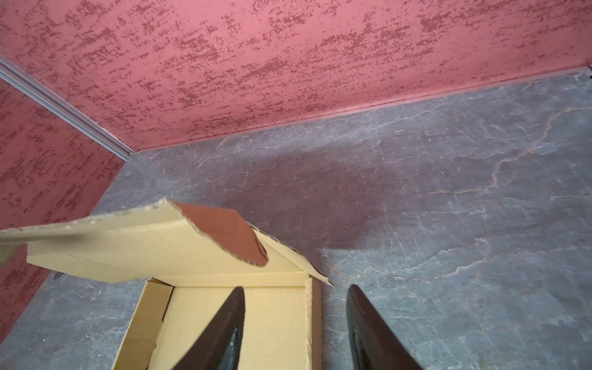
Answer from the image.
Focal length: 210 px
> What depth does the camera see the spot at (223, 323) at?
7.1 centimeters
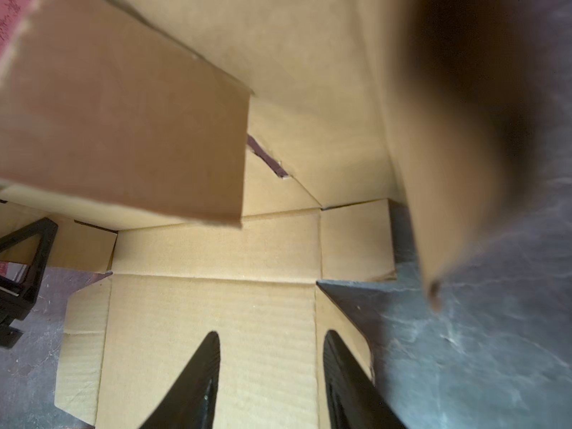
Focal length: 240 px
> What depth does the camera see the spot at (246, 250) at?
20.0 centimeters
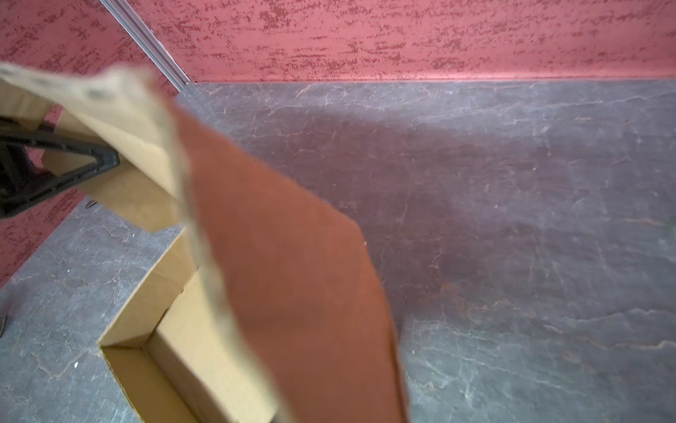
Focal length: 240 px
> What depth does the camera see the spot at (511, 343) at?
20.2 centimeters
